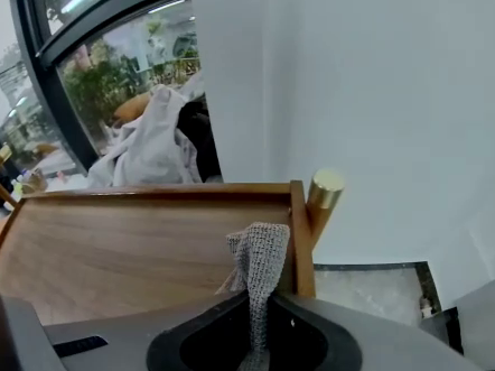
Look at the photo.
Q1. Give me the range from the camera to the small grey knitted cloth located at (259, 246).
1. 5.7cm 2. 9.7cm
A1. 2.

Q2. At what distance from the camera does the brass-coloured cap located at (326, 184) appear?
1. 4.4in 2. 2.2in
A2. 1.

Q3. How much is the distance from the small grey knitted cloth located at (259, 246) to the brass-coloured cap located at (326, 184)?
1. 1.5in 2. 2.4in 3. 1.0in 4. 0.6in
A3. 2.

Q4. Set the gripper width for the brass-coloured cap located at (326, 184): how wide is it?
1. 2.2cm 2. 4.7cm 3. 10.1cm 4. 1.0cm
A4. 1.

